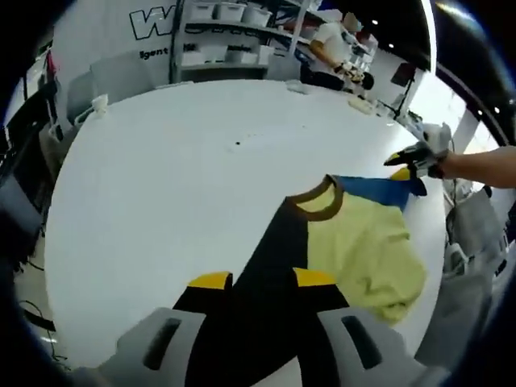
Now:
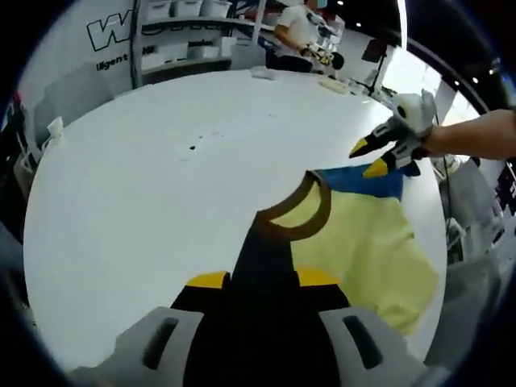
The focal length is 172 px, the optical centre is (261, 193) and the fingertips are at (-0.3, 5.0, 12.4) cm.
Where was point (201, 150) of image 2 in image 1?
[239, 148]
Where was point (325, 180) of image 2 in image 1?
[340, 183]
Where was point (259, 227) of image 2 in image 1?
[286, 207]
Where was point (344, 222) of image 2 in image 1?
[351, 215]
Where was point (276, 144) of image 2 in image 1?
[304, 152]
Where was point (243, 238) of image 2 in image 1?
[273, 214]
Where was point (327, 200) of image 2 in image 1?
[340, 198]
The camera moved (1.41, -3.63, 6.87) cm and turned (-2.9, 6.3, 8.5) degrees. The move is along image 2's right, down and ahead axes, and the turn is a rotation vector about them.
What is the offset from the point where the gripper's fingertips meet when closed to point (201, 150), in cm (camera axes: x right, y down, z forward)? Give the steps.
In image 1: (239, 148)
Lens distortion: too large to triangulate
Depth ≈ 27.6 cm
Right of the camera ≈ -10.2 cm
Down from the camera ≈ -7.4 cm
Offset = (right, down, depth) - fingertips = (-10.2, -7.4, 27.6) - (-0.3, 5.0, 12.4) = (-9.9, -12.4, 15.2) cm
Between the fingers? no
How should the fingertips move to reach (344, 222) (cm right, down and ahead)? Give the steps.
In image 1: (351, 215)
Lens distortion: small
Without the rotation = (351, 215) rotated by (2.9, -6.3, -8.5) degrees = (329, 194)
Parallax in y = 194 - 222 = -28 px
Pixels from centre = 194 - 193 = 1 px
Depth = (focal length · move down - pixels from centre · move ahead) / parallax = (172 · (-3.63) - 1 · 6.87) / (-28) = (-624.36 - 6.87) / (-28) = -631.23 / (-28) = 22.5 cm
Right of the camera ≈ 12.0 cm
Down from the camera ≈ 4.1 cm
Offset = (right, down, depth) - fingertips = (12.0, 4.1, 22.5) - (-0.3, 5.0, 12.4) = (12.3, -0.9, 10.1) cm
Between the fingers? no
